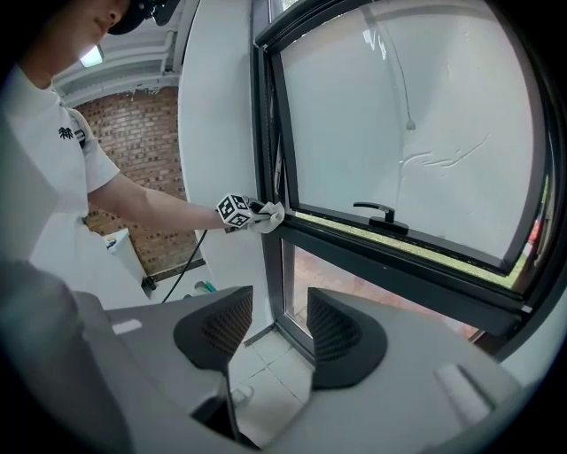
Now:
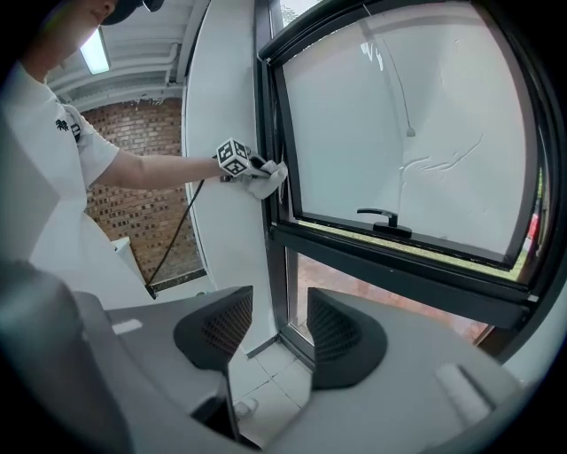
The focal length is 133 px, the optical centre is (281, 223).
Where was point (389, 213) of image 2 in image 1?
[386, 208]
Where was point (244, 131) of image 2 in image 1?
[240, 120]
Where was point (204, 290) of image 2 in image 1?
[203, 279]
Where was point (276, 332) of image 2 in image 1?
[273, 321]
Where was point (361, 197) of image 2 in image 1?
[358, 190]
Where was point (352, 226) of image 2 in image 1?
[347, 219]
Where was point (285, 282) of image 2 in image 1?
[281, 272]
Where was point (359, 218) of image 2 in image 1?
[355, 211]
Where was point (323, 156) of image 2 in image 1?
[321, 147]
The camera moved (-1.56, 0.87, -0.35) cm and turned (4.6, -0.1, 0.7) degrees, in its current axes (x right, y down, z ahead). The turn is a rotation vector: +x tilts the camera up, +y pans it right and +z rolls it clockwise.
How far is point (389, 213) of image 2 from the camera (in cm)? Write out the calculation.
Match in image 1: (386, 208)
Lens distortion: too large to triangulate
Depth: about 29.5 cm
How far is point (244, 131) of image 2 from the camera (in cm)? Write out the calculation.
Match in image 1: (240, 120)
Lens distortion: too large to triangulate
Depth: about 42.9 cm
